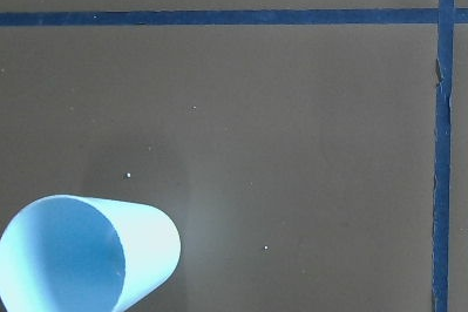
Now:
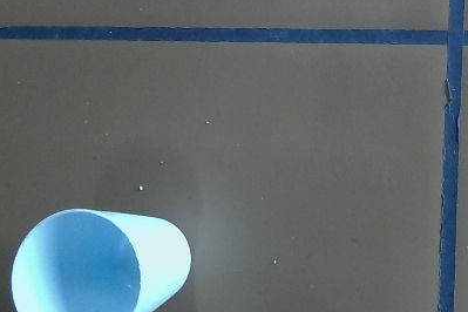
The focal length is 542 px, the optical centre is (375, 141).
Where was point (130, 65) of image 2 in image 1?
[115, 50]
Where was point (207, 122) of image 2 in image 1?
[194, 107]
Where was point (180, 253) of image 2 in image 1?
[169, 241]
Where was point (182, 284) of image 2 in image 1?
[172, 272]
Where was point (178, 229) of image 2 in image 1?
[167, 215]
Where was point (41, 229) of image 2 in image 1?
[25, 216]
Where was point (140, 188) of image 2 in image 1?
[127, 175]
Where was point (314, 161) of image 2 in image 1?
[304, 144]
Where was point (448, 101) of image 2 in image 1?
[439, 81]
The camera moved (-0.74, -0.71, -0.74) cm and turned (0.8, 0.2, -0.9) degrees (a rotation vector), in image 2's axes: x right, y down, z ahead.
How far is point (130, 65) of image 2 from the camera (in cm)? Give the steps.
In image 1: (115, 50)
Lens distortion: small
With the camera's turn undone = (115, 50) rotated by (-0.8, -0.2, 0.9) degrees = (115, 54)
Parallax in x = 115 - 130 = -15 px
Pixels from centre = 115 - 375 = -260 px
Depth = (focal length * move right - pixels from centre * move ahead) / parallax = (542 * (-0.74) - (-260) * (-0.74)) / (-15) = (-401.08 - 192.4) / (-15) = -593.48 / (-15) = 39.6 cm
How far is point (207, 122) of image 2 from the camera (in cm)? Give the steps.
In image 1: (194, 107)
Lens distortion: small
With the camera's turn undone = (194, 107) rotated by (-0.8, -0.2, 0.9) degrees = (193, 112)
Parallax in x = 193 - 207 = -14 px
Pixels from centre = 193 - 375 = -182 px
Depth = (focal length * move right - pixels from centre * move ahead) / parallax = (542 * (-0.74) - (-182) * (-0.74)) / (-14) = (-401.08 - 134.68) / (-14) = -535.76 / (-14) = 38.3 cm
